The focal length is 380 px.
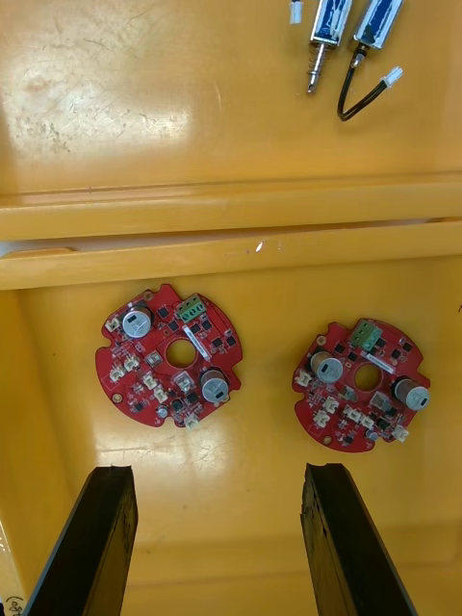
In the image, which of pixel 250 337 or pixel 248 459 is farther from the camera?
pixel 248 459

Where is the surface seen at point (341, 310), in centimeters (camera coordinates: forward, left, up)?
(24.2, -7.6, -0.8)

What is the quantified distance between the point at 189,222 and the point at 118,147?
86mm

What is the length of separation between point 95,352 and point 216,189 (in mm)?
130

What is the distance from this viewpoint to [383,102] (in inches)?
8.21

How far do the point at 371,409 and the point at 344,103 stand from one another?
19.0 centimetres

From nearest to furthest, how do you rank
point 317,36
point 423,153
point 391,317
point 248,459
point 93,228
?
point 93,228 → point 317,36 → point 423,153 → point 391,317 → point 248,459

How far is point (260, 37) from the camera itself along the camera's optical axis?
0.199 meters

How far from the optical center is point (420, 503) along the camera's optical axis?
289 mm

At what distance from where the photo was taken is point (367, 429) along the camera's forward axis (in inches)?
9.83

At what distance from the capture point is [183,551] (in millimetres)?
299

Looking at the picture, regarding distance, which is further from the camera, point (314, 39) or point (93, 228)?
point (314, 39)

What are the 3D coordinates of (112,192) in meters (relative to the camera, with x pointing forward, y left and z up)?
(0.220, 0.064, 0.062)

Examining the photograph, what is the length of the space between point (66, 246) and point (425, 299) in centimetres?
21.5

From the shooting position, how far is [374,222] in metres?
0.165

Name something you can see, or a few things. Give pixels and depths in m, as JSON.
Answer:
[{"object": "yellow bin", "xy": [249, 526], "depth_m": 0.292}]

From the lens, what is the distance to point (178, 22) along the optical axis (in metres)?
0.197

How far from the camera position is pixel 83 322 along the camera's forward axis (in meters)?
0.242
